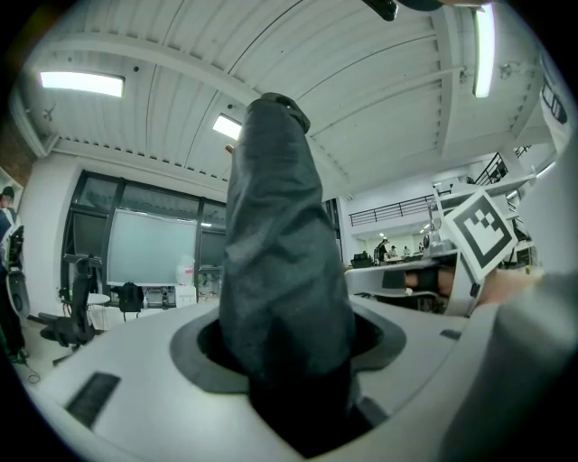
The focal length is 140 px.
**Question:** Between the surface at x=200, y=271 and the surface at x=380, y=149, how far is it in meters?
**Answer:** 3.71

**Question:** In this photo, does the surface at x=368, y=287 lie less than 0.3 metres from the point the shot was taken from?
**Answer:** Yes

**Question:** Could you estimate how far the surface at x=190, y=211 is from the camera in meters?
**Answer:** 2.36

